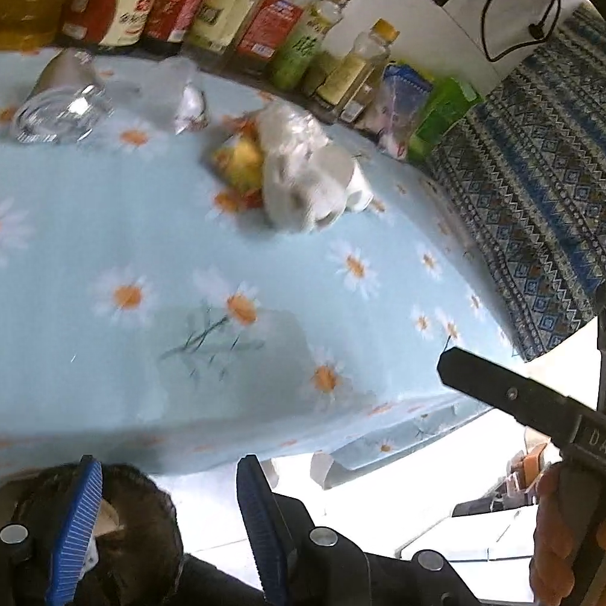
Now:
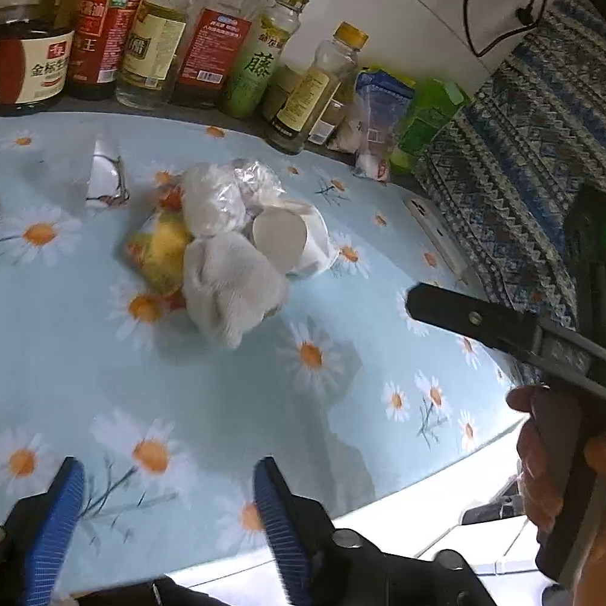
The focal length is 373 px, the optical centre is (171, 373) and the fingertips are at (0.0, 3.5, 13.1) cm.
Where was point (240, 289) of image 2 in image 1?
[316, 185]
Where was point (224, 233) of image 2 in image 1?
[295, 152]
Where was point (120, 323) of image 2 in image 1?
[208, 209]
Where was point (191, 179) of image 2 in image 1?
[265, 114]
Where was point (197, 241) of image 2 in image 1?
[275, 154]
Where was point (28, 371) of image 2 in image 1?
[132, 228]
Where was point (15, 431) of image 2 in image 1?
[121, 270]
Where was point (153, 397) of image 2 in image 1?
[240, 265]
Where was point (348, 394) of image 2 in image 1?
[386, 304]
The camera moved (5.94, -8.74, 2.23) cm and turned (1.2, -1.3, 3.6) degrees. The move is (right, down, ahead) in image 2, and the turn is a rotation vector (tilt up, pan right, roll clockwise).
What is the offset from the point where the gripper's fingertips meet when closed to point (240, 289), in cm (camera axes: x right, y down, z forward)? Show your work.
In image 1: (316, 185)
Lens distortion: too large to triangulate
Depth by eye ≈ 20.5 cm
Right of the camera = (x - centre x) * depth / focal length = (240 - 171) * 20.5 / 373 = 3.8 cm
Down from the camera = (y - centre y) * depth / focal length = (289 - 373) * 20.5 / 373 = -4.6 cm
Offset = (right, down, depth) - fingertips = (3.8, -4.6, 20.5) - (0.0, 3.5, 13.1) = (3.8, -8.1, 7.4) cm
If I closed now, would that point be between the fingertips? no
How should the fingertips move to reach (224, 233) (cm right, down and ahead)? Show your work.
In image 1: (295, 152)
Lens distortion: too large to triangulate
Depth by eye ≈ 23.6 cm
Right of the camera ≈ 3.6 cm
Down from the camera ≈ -9.4 cm
Offset = (right, down, depth) - fingertips = (3.6, -9.4, 23.6) - (0.0, 3.5, 13.1) = (3.6, -12.9, 10.5) cm
If I closed now, would that point be between the fingertips? no
